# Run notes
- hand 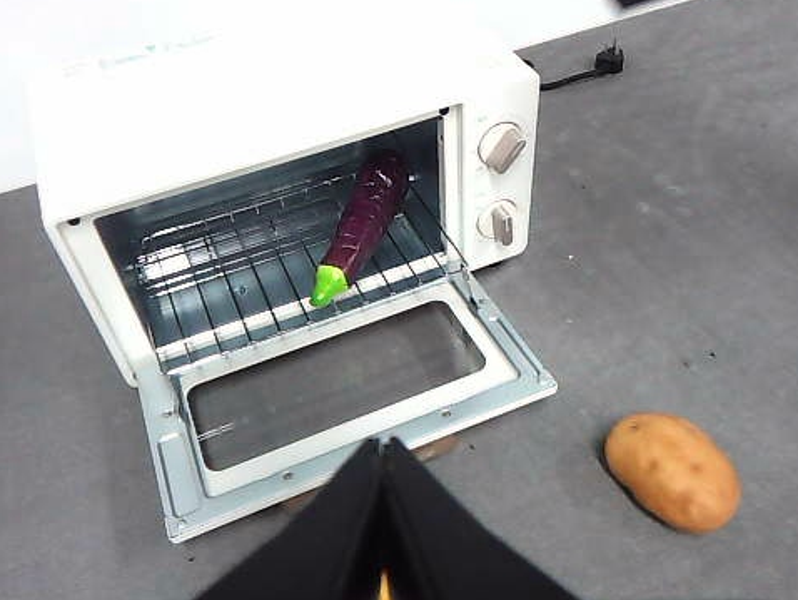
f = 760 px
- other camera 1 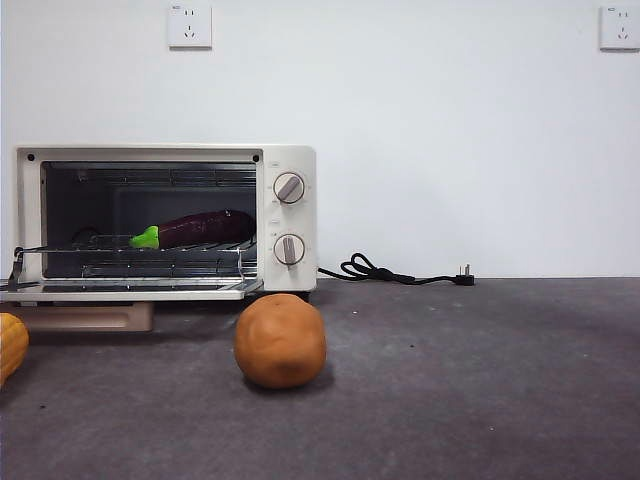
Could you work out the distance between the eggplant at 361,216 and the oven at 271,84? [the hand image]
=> 0.122 m
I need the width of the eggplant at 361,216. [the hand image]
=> 0.037 m
